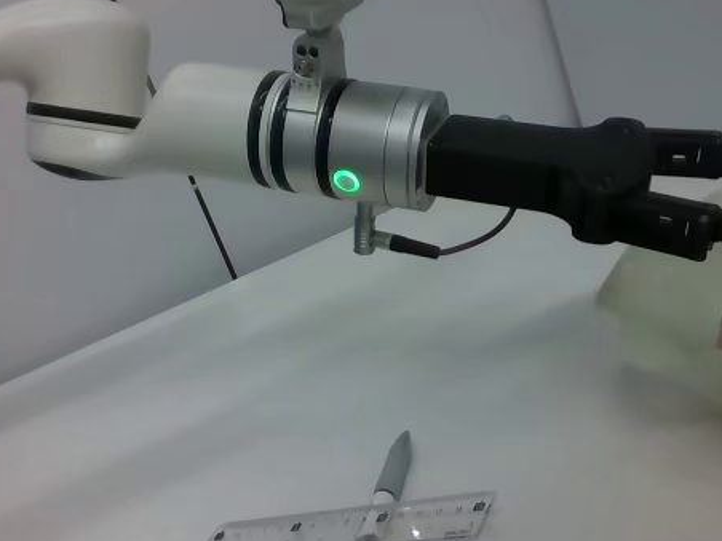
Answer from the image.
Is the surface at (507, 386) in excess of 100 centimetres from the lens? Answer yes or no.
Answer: No.
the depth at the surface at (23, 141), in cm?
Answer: ~79.4 centimetres.
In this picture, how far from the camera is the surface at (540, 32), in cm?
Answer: ~89.7 centimetres.
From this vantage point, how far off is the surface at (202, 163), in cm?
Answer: ~44.6 centimetres.
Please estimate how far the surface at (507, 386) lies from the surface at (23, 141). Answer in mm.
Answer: ~474 millimetres.
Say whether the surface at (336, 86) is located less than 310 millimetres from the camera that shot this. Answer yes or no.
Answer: No.
